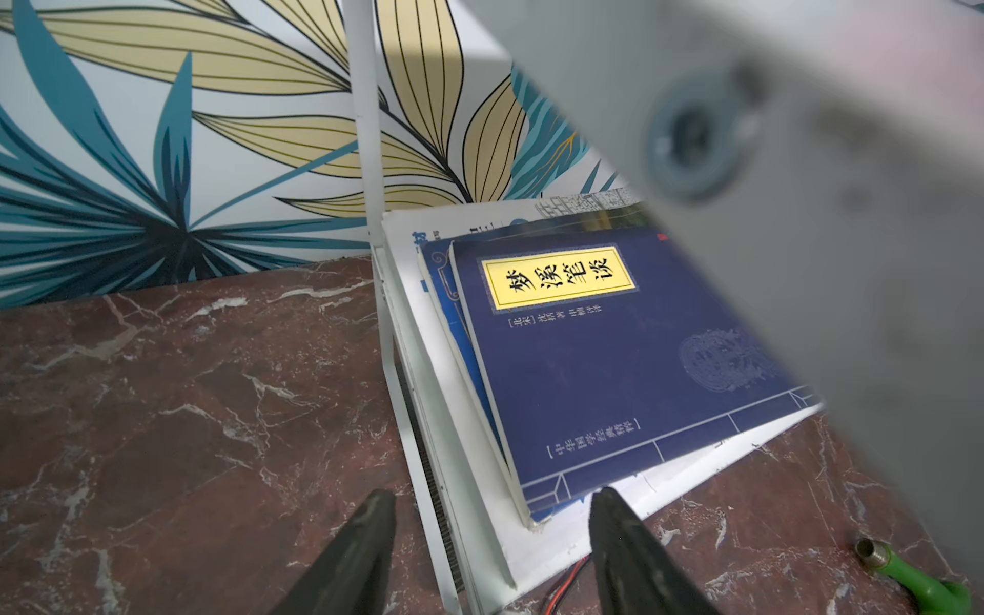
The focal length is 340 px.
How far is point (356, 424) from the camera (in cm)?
33.6
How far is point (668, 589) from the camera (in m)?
0.06
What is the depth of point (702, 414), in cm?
17.3
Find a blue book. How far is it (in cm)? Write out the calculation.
Position in the image: (627, 372)
Edges: (576, 233), (669, 459)
Size in pixels = sqrt((669 - 576)**2 + (459 - 233)**2) = 244 px
Actual size ~ 13.1 cm
Distance = focal length * actual size / size in pixels = 340 * 13.1 / 244 = 18.3 cm
